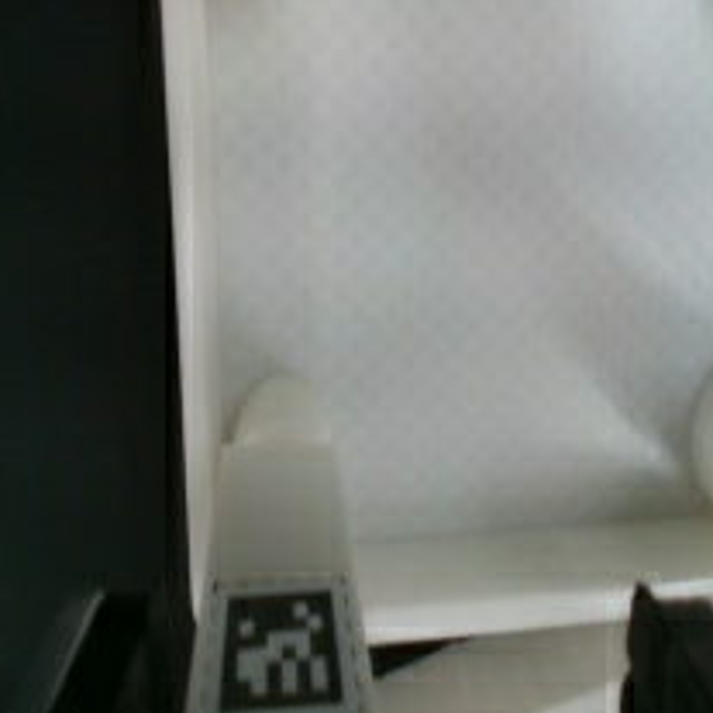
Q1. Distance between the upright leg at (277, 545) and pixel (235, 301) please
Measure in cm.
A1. ~6.7 cm

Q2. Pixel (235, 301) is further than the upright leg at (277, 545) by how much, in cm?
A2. ~5.4 cm

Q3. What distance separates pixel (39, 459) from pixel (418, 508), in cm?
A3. ~12.5 cm

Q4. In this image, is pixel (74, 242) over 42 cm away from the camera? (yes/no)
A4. no

